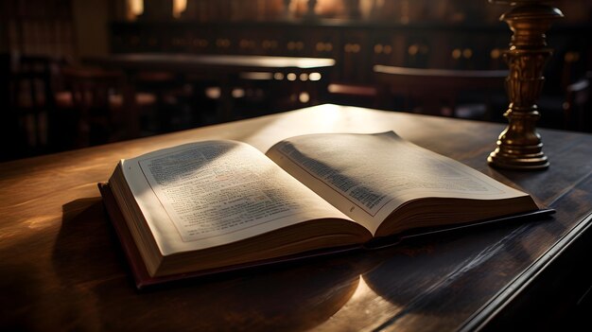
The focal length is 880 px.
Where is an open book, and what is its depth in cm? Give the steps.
Pixel: (289, 200)
Opposite edges: (112, 211), (528, 196)
Apparent span = √((528 − 112)² + (211 − 196)²) = 416 px
True span ≈ 37.0 cm
Depth = focal length × true span ÷ apparent span = 880 × 37.0 ÷ 416 = 78.3 cm
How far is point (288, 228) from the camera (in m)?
0.730
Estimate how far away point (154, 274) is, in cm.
70.1
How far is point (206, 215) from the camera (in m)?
0.745
